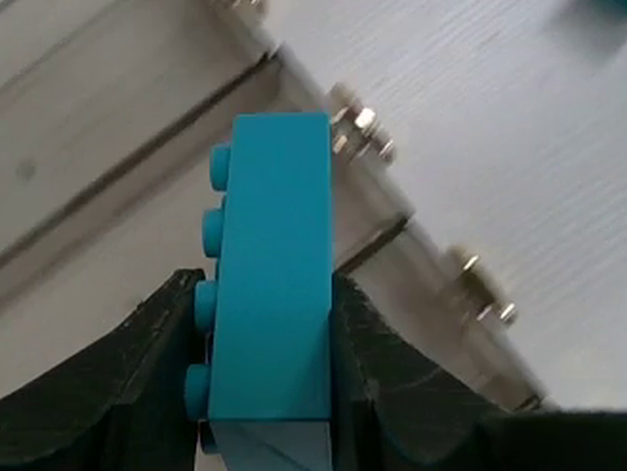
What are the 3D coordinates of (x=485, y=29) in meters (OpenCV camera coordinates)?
(0.078, -0.094, 0.339)

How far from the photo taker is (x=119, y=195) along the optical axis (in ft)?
1.056

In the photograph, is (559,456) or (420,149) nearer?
(559,456)

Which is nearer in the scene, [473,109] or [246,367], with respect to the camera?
[246,367]

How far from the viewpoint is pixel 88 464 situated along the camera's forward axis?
65 mm

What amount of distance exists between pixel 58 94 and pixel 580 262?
24.6 centimetres

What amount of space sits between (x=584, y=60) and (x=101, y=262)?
0.236 meters

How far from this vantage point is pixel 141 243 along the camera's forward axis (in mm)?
329

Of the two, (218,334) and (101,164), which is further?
(101,164)

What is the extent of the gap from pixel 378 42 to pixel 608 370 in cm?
17.9

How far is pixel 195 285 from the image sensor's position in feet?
0.437

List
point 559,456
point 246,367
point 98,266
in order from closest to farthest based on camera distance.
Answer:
point 559,456
point 246,367
point 98,266

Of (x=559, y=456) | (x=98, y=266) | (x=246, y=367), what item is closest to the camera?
(x=559, y=456)

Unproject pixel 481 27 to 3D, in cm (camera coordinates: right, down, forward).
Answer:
(7.6, -9.5, 33.8)

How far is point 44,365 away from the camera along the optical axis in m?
0.326

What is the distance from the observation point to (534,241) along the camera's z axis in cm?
33.7

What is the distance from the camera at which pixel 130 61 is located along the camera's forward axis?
1.088ft

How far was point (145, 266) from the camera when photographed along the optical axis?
329 millimetres

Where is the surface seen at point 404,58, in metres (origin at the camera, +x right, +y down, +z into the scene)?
(0.041, -0.081, 0.337)

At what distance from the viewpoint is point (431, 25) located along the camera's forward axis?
33.8 cm

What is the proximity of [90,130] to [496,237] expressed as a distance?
188mm

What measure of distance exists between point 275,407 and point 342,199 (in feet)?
0.717

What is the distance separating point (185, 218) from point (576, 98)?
18.5 centimetres
